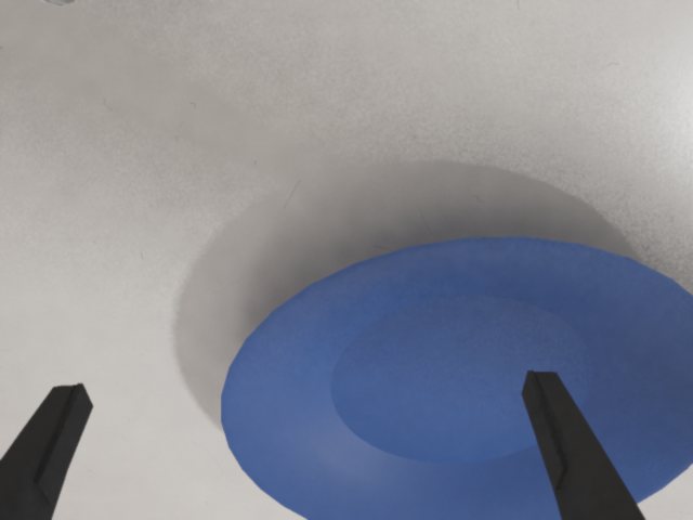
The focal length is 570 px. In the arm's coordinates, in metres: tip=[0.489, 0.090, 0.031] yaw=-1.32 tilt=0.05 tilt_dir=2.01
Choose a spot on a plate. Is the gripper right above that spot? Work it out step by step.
Plate: pixel (445, 375)
Spot straight below the gripper: (314, 307)
Error right in the image ≈ 0.045 m
Error up in the image ≈ -0.048 m
Image right, in the arm's axes = (cos(yaw), sin(yaw)) = (cos(-1.32), sin(-1.32)) = (0.248, -0.969)
Image up, in the arm's axes = (-sin(yaw), cos(yaw)) = (0.969, 0.248)
Move = error right × image right + error up × image up = 0.045 × (0.248, -0.969) + (-0.048) × (0.969, 0.248) = (-0.035, -0.056) m
Goal = tip + move = (0.489, 0.090) + (-0.035, -0.056) = (0.454, 0.034) m
Length of the move = √((-0.035)² + (-0.056)²) = 0.066 m
Lined up (within 0.02 m)? 0.066 ≥ 0.02, so no
